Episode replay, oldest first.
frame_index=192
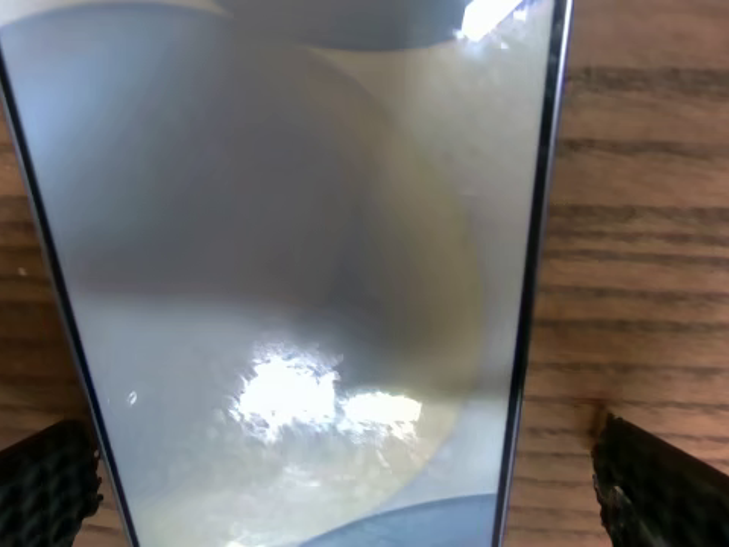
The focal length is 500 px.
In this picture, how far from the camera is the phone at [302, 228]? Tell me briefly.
The phone at [302, 228] sits about 8.0 centimeters away.

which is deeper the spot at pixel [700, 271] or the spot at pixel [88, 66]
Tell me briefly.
It's the spot at pixel [700, 271].

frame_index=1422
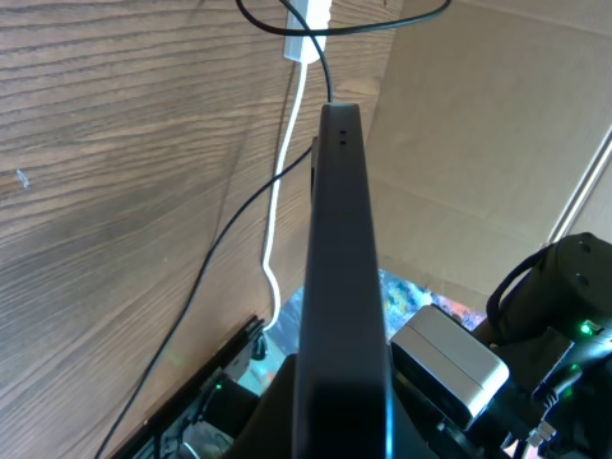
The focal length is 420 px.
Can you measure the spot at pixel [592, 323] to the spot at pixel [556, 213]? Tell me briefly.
About 70.3 centimeters, straight-line.

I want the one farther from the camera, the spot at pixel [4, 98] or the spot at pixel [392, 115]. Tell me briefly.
The spot at pixel [392, 115], I'd say.

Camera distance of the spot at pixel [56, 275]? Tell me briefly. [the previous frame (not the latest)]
It's about 8.1 centimeters away.

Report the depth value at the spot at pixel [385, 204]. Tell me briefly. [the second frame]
94.9 centimeters, roughly.

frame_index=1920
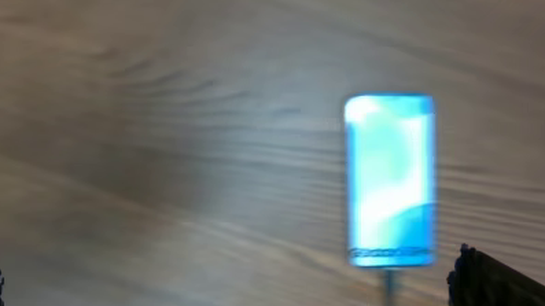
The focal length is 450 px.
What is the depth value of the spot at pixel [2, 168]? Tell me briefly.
Around 36.3 centimeters.

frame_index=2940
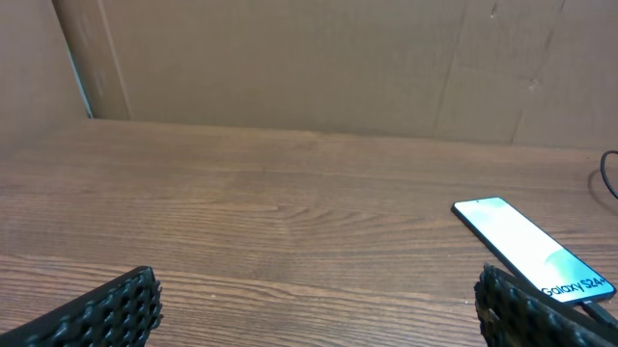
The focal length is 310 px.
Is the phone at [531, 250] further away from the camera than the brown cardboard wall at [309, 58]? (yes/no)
no

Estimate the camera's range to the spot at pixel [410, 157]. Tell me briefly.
Looks like 53.4 centimeters.

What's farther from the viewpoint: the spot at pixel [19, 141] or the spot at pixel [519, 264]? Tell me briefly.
The spot at pixel [19, 141] is more distant.

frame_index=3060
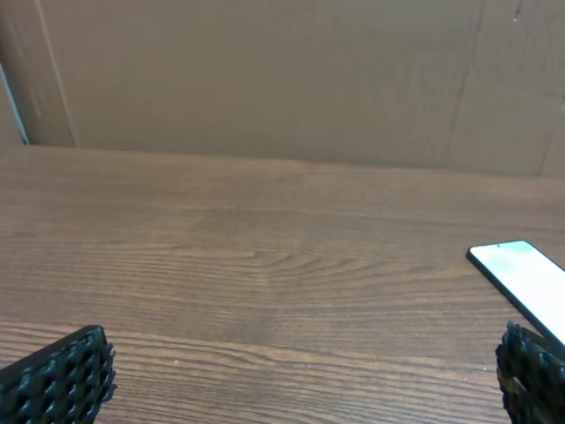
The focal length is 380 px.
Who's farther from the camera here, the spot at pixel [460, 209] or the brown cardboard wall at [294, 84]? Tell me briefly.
The brown cardboard wall at [294, 84] sits farther back.

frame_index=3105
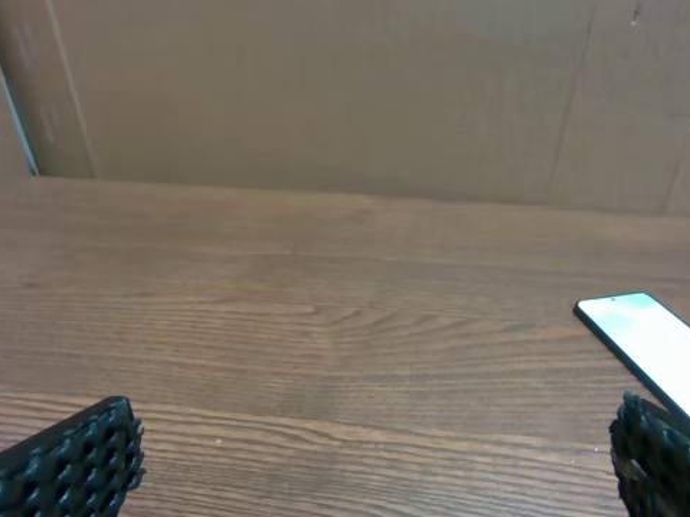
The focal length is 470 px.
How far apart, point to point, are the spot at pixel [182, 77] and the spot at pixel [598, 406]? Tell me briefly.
They're about 60.3 centimeters apart.

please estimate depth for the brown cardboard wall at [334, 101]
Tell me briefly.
I'd estimate 59.3 centimeters.

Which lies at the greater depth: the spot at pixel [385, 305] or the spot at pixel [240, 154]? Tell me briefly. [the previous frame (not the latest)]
The spot at pixel [240, 154] sits farther back.

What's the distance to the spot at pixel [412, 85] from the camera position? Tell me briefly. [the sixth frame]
I'd estimate 56.4 centimeters.

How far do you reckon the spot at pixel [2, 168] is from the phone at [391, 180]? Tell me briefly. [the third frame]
The distance is about 34.8 centimeters.

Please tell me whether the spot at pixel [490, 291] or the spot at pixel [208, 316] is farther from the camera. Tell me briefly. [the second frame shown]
The spot at pixel [490, 291] is deeper.

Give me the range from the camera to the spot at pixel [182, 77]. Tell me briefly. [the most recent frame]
About 62.3 centimeters from the camera.

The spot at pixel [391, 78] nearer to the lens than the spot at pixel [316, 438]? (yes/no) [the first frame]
yes

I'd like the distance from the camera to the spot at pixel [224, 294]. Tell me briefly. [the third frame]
Roughly 40.8 centimeters.

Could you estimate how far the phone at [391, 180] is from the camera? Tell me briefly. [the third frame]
Approximately 42.7 centimeters.

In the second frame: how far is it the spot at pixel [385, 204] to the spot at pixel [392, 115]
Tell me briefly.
Roughly 20.0 centimeters in a straight line.

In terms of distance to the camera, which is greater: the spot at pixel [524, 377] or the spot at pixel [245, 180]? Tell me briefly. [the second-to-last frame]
Probably the spot at pixel [245, 180].

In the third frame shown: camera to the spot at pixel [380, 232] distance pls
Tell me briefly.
Close to 42.7 centimeters.

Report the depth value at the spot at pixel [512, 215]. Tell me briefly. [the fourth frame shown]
It's about 38.4 centimeters away.

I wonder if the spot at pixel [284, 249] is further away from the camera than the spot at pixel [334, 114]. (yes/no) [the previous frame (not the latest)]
no

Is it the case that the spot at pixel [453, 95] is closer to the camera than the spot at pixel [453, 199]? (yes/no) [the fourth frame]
no

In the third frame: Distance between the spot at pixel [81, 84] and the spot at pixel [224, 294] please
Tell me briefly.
They're about 22.7 centimeters apart.

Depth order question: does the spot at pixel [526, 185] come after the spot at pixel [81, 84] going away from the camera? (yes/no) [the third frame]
yes

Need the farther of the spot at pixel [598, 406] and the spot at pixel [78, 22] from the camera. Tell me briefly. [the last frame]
The spot at pixel [78, 22], by depth.

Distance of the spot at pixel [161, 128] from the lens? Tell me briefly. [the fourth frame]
About 63.0 centimeters.

